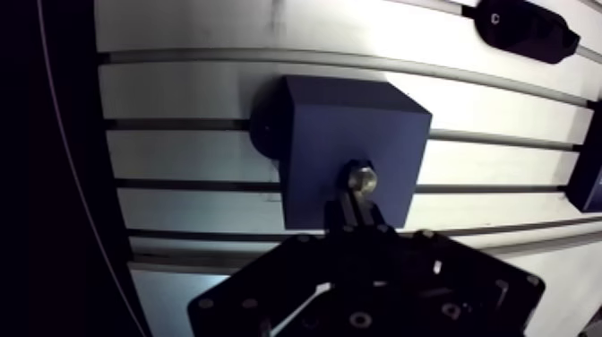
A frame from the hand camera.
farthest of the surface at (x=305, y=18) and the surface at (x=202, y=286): surface at (x=202, y=286)
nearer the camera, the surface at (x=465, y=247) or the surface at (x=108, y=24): surface at (x=465, y=247)
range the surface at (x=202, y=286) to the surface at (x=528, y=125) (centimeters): 33.1
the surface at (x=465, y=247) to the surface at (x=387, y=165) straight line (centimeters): 7.2
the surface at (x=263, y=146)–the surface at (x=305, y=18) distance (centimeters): 9.0
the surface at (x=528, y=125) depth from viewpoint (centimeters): 25.4
